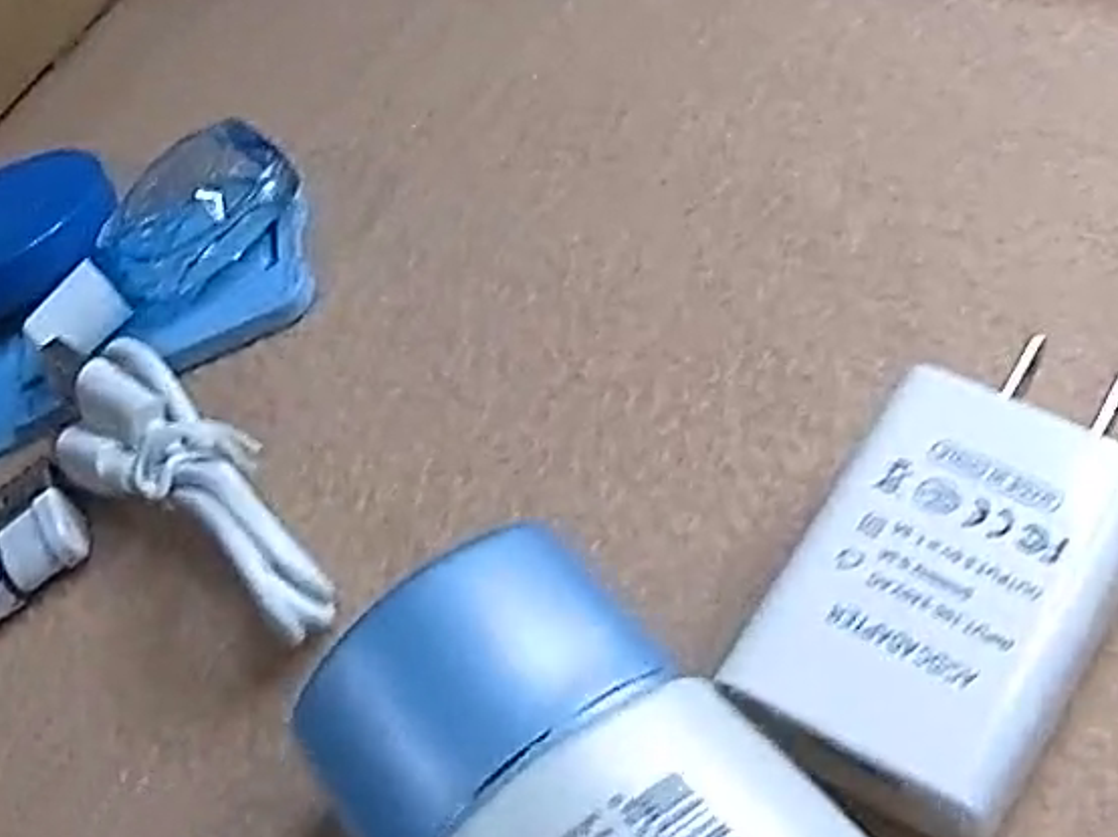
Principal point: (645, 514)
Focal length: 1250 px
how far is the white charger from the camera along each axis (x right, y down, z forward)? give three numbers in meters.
[0.032, 0.005, 0.131]
